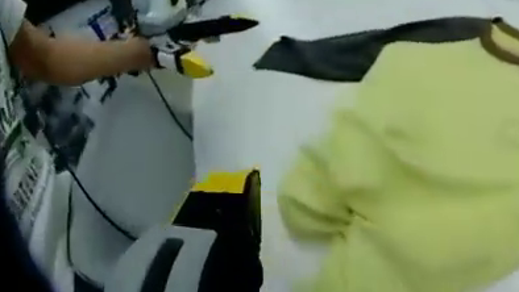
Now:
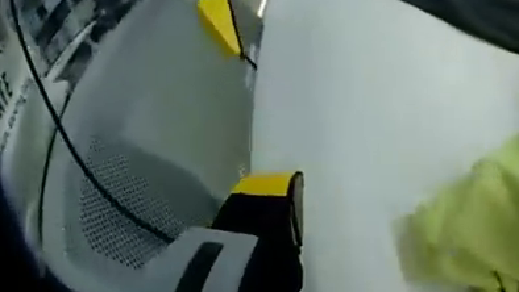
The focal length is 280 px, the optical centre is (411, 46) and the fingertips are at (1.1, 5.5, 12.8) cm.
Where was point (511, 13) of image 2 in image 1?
[353, 53]
